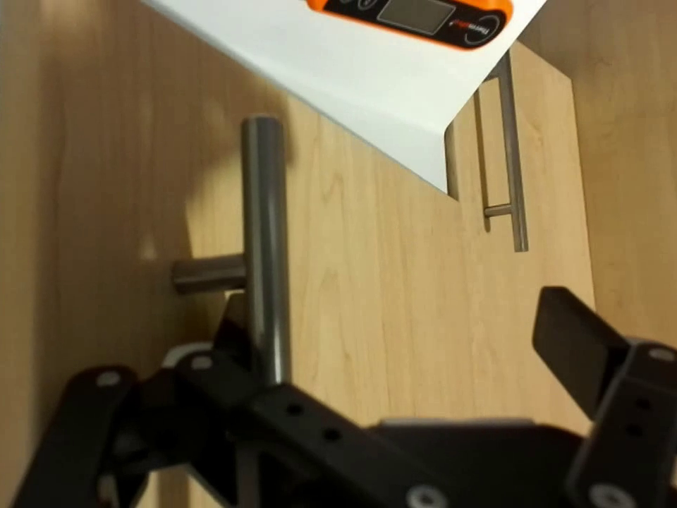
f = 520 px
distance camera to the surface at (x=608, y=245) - 26.1 inches
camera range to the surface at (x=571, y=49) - 27.8 inches
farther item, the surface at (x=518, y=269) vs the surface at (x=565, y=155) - the surface at (x=565, y=155)
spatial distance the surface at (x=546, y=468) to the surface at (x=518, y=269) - 18.0 inches
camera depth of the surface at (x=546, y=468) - 3.5 inches
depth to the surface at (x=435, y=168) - 17.7 inches
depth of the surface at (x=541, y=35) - 28.9 inches
